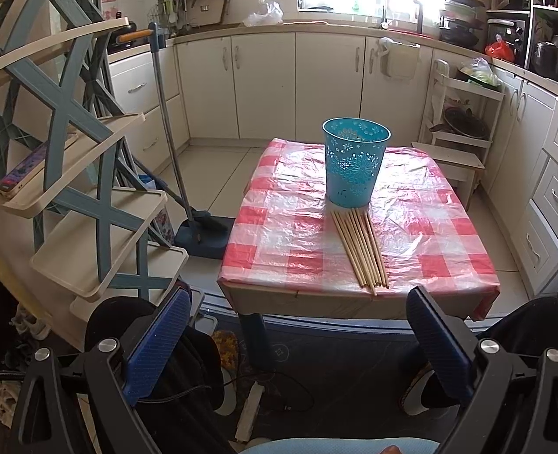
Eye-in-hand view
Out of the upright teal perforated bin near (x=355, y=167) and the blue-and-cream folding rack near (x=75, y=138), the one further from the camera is the upright teal perforated bin.
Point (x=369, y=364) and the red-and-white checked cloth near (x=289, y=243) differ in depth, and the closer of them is the red-and-white checked cloth near (x=289, y=243).
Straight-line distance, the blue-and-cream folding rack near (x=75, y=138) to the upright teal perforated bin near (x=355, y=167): 49.9 cm.
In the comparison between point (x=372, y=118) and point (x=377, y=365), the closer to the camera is point (x=377, y=365).
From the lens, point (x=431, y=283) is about 38.7 cm away.
